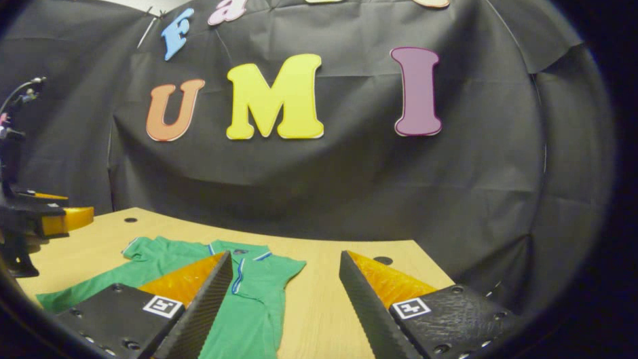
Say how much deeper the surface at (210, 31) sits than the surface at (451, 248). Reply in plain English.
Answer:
With the surface at (451, 248) set to zero depth, the surface at (210, 31) sits at 88 millimetres.
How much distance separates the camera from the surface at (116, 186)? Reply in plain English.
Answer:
The range from the camera to the surface at (116, 186) is 724 millimetres.
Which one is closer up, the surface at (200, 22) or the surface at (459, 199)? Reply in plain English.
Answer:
Of the surface at (200, 22) and the surface at (459, 199), the shallower in depth is the surface at (459, 199).
